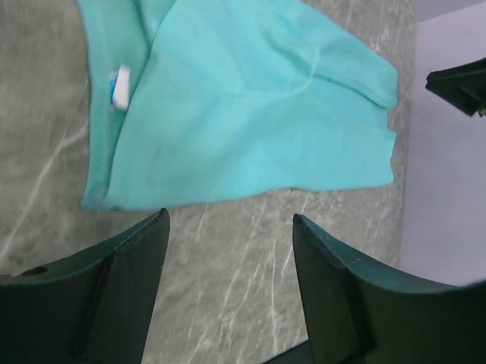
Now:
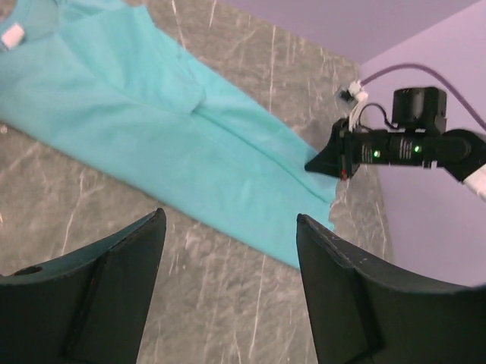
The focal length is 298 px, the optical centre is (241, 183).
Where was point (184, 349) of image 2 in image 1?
[227, 238]
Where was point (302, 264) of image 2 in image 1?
on the gripper
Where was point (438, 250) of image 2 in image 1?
[451, 225]
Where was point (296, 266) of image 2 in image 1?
[337, 194]
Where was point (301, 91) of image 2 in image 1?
[375, 13]
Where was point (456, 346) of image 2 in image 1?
on the gripper
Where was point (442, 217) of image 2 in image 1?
[465, 193]
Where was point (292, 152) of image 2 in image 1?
[359, 71]
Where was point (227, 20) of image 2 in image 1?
out of view
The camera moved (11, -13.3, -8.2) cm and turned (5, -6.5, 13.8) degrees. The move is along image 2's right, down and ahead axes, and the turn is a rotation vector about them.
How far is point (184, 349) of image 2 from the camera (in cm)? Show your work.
Same point in image 1: (227, 238)
Lens distortion: small
Corrected for the turn = (227, 238) rotated by (-5, 6.5, -13.8) degrees = (278, 263)
Shift in x = 278 - 184 = 94 px
Pixels from centre = 278 - 241 = 37 px
Depth = (focal length × move right - pixels from centre × move ahead) / shift = (298 × 11 - 37 × (-8.2)) / 94 = (3278 - (-303.4)) / 94 = 3581.4 / 94 = 38.1 cm
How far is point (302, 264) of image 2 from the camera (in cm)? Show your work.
Same point in image 1: it moves with the camera, so can't triangulate
Estimated depth ≈ 13.5 cm
